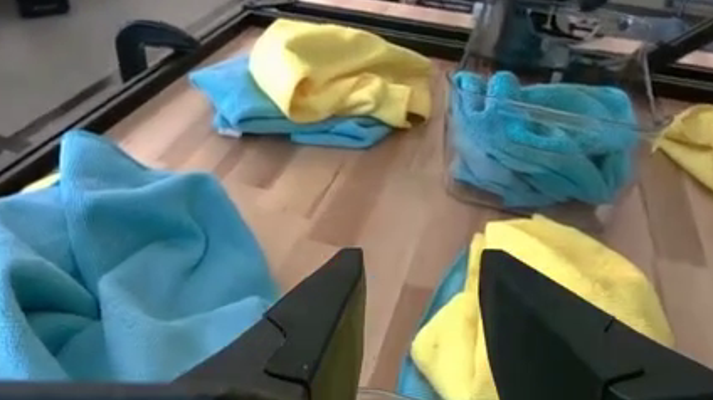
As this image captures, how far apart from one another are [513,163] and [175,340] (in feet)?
0.909

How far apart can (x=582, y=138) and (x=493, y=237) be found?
124 millimetres

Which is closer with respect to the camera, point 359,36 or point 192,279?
point 192,279

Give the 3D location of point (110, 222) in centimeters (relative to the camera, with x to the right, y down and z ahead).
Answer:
(-14.0, 1.3, 31.6)

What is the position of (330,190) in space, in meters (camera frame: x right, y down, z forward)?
(-0.022, -0.008, 0.473)

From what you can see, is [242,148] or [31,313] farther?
[242,148]

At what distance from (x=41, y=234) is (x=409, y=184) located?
28.7 centimetres

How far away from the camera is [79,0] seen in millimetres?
3291

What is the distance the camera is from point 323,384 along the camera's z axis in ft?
0.213

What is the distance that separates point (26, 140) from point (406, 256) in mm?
2120

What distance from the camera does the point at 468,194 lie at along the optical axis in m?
0.462

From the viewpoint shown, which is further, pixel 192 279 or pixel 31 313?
pixel 192 279

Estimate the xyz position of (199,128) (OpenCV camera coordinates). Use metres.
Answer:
(-0.155, -0.071, 0.542)

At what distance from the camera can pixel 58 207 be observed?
0.312m

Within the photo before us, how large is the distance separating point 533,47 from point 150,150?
0.440m

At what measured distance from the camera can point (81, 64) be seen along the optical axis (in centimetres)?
262.0

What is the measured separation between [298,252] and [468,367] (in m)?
0.170

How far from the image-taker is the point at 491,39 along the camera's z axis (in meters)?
0.652

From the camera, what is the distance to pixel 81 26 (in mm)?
2972

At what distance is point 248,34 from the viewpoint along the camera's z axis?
735 millimetres

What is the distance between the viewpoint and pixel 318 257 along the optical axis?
1.336 ft

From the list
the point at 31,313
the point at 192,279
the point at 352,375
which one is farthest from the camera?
the point at 192,279

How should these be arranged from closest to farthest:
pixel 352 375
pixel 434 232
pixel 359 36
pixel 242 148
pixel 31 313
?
pixel 352 375
pixel 31 313
pixel 434 232
pixel 242 148
pixel 359 36
